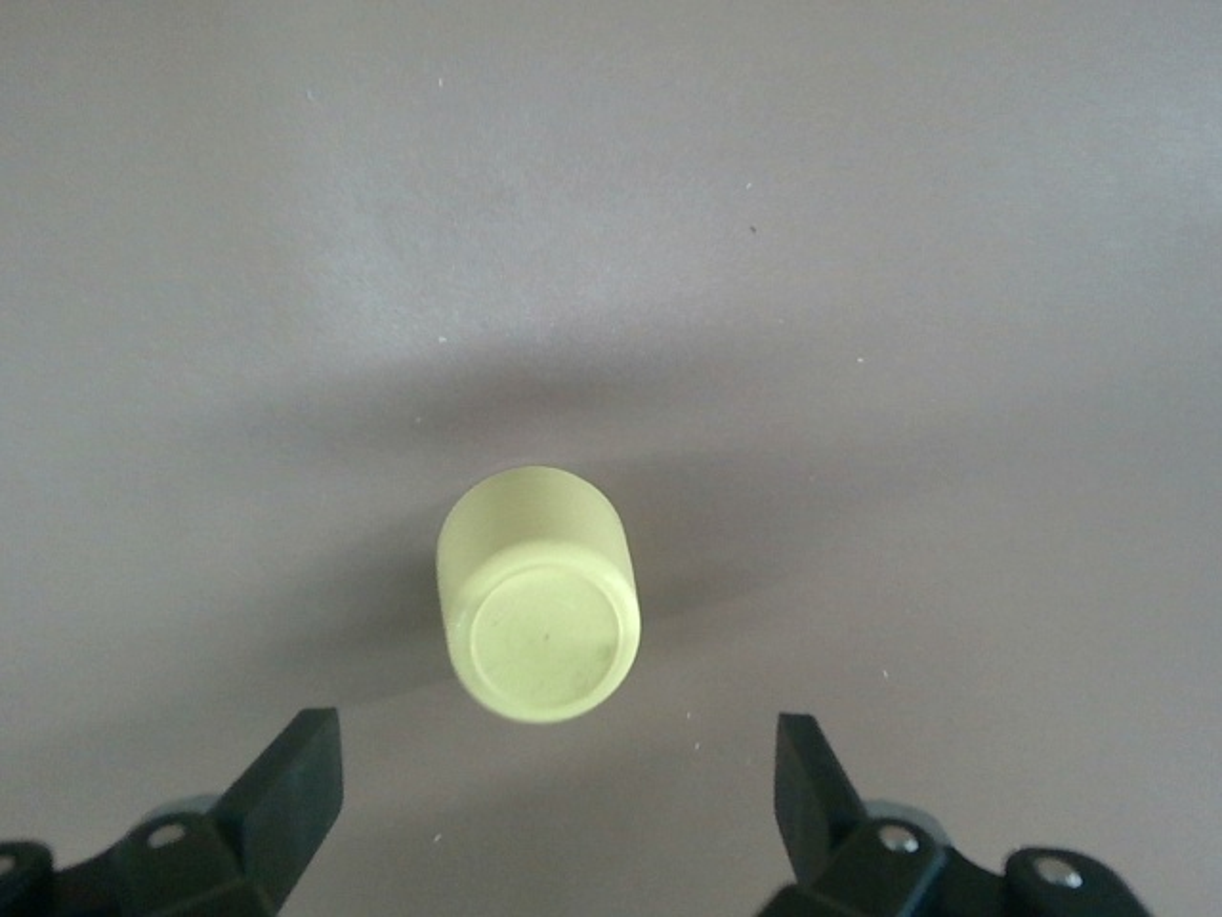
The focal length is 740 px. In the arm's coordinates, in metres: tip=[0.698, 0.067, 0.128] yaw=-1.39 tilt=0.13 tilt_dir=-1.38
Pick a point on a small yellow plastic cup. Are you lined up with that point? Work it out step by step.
Small yellow plastic cup: pixel (541, 616)
Going straight down, the gripper lands at: (554, 650)
Gap right in the picture ≈ -0.003 m
Gap up in the picture ≈ 0.011 m
Picture right, in the arm's axes = (cos(yaw), sin(yaw)) = (cos(-1.39), sin(-1.39)) = (0.180, -0.984)
Picture up, in the arm's axes = (-sin(yaw), cos(yaw)) = (0.984, 0.180)
Move = gap right * picture right + gap up * picture up = -0.003 * (0.180, -0.984) + 0.011 * (0.984, 0.180) = (0.010, 0.005) m
New position = tip + move = (0.698, 0.067) + (0.010, 0.005) = (0.708, 0.072) m
Distance to move = sqrt(0.010^2 + 0.005^2) = 0.011 m
Lined up (within 0.02 m)? 0.011 < 0.02, so yes
